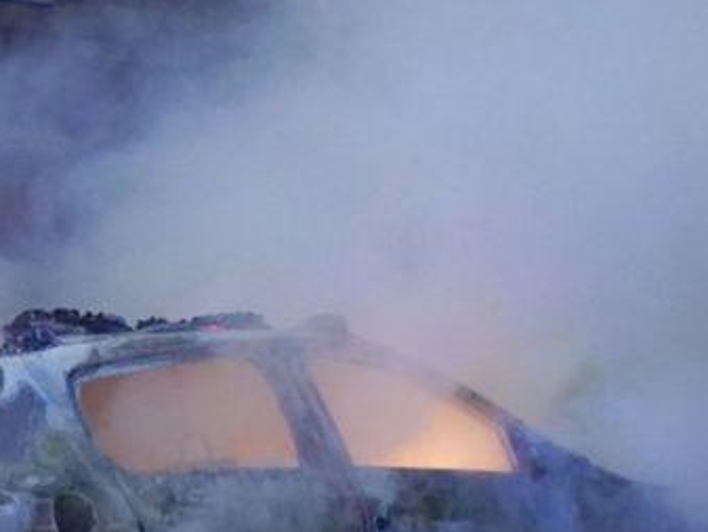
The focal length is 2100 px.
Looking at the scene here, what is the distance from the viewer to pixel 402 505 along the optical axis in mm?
6633

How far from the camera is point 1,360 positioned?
20.4ft

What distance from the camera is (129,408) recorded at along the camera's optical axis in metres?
6.56

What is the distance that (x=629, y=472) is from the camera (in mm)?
8016

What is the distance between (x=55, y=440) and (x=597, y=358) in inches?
134

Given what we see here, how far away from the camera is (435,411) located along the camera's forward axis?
23.4ft

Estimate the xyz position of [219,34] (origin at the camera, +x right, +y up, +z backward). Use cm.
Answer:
(-67, 114, -1044)

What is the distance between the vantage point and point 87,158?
32.1 feet

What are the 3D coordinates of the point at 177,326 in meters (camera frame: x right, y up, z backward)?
(-0.57, -0.20, -6.76)

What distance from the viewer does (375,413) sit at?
7092 millimetres

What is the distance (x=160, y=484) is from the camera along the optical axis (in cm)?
620

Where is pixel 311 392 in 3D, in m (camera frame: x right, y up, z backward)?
(-0.14, -0.41, -6.76)

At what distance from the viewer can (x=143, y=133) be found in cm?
968
